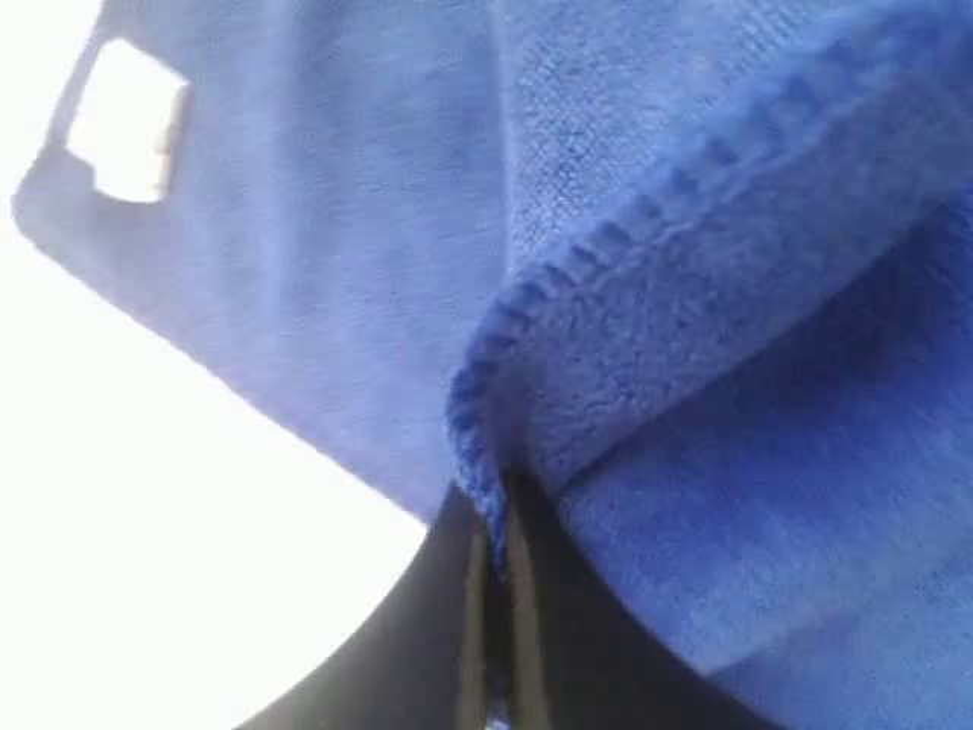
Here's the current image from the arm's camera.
[request] Along the gripper's pointing direction, would the small white label seen at (123, 133) lie beyond a 5.6 inches advance? Format: JSON
[reply] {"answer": false}
[request] hmm, the small white label seen at (123, 133)... left of my hand or right? Format: JSON
[reply] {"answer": "left"}
[request] Robot, how far are your fingertips from the blue towel seen at (727, 227) (inches)? Format: JSON
[reply] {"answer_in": 2.3}
[request] I'd like to know the vertical offset, gripper frame, from my fingers' line to the small white label seen at (123, 133). Answer in inches. Format: JSON Use signs: + is up.
[reply] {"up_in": 2.2}
